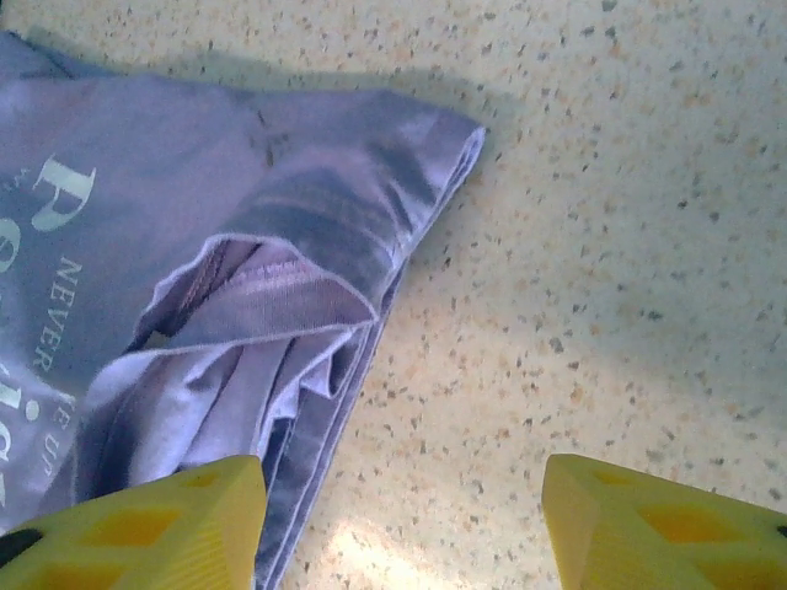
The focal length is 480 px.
the cloth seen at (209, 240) lateral offset from jaws ... 5.3 centimetres left
